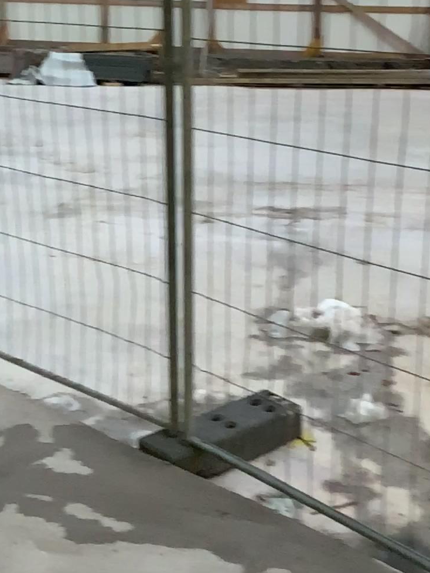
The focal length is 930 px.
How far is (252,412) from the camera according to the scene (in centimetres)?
340

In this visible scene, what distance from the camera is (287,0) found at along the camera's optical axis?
281 cm

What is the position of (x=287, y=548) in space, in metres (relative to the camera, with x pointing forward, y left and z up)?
(2.83, -0.22, -0.80)

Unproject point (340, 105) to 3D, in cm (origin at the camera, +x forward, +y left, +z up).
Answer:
(268, -36, 52)

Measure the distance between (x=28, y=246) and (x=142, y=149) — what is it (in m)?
0.91

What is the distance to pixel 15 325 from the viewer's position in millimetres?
4347

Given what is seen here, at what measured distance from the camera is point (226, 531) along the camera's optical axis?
2966mm

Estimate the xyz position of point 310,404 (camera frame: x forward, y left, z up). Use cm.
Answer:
(403, -41, -51)

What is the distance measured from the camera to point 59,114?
3.78 meters

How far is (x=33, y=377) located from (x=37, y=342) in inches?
7.6

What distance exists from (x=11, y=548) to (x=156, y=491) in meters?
0.56

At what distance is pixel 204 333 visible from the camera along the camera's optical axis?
3.43m

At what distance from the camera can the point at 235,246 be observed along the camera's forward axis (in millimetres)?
3181

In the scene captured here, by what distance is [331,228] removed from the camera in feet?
9.16

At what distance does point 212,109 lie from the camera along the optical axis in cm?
315
